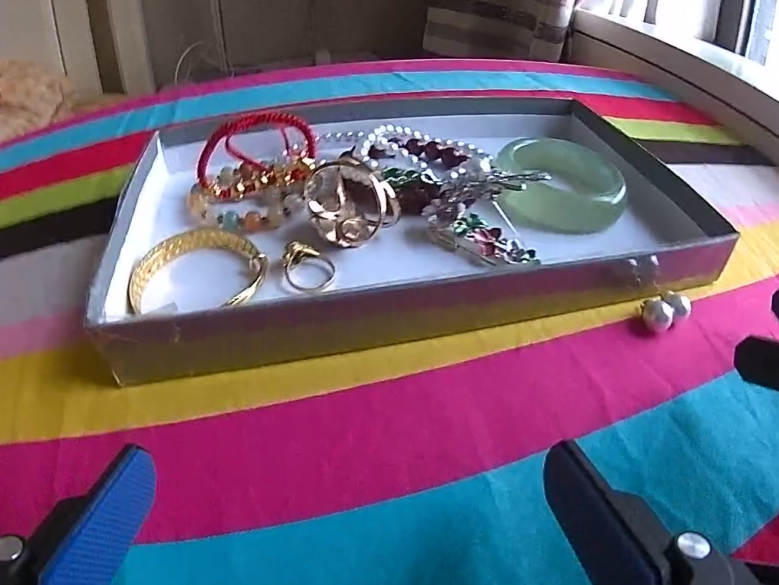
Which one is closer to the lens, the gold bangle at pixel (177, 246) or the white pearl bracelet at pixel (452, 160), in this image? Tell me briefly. It's the gold bangle.
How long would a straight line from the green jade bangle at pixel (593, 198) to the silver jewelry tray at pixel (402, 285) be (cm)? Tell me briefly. roughly 13.0 centimetres
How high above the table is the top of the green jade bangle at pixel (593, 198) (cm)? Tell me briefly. Its top is 2.3 centimetres up.
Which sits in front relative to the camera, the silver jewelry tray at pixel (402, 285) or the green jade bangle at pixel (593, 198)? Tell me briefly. The silver jewelry tray is closest.
